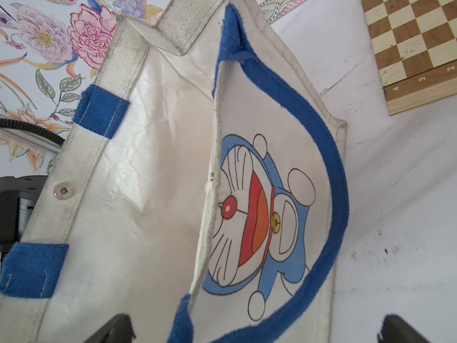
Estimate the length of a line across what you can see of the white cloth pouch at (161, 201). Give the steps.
Real span ≈ 26.8 cm
Opposite edges: (44, 187), (346, 225)
Span in the image = √((346 - 44)² + (225 - 187)²) = 304 px
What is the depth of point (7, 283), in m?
0.187
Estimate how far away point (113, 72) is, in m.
0.237
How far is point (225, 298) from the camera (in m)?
0.198
